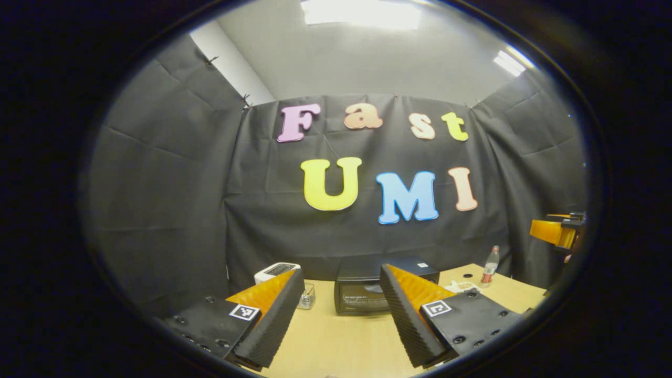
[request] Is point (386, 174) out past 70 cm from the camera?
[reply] yes
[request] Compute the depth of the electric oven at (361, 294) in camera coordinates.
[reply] 46.6 cm
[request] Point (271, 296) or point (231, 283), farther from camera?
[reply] point (231, 283)
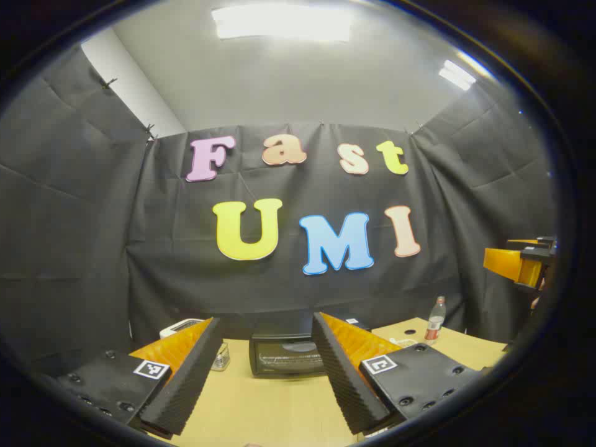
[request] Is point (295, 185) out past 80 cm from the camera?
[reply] yes
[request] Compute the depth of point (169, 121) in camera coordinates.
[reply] 185.6 cm
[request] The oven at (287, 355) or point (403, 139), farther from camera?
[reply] point (403, 139)
